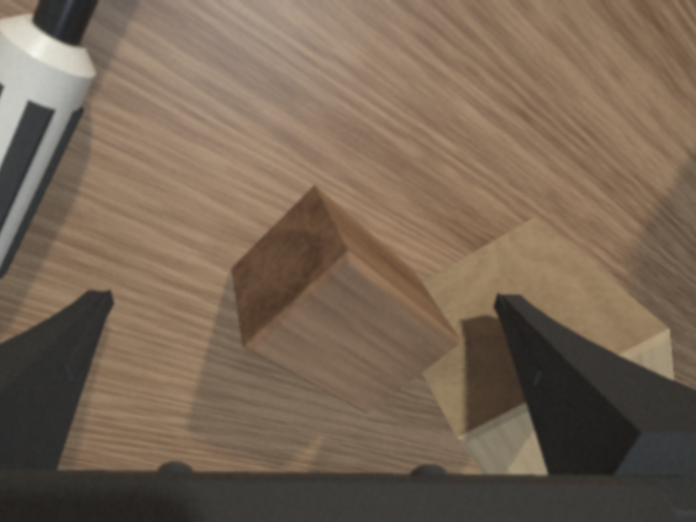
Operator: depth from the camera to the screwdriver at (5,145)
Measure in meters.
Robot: 0.077 m
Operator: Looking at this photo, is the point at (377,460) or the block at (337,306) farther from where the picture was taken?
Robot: The point at (377,460)
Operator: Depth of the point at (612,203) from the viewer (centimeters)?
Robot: 15.1 cm
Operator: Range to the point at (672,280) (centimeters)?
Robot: 18.2 cm
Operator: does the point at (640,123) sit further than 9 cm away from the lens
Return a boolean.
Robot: True
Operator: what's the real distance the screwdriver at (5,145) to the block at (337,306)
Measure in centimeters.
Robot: 6.8 cm
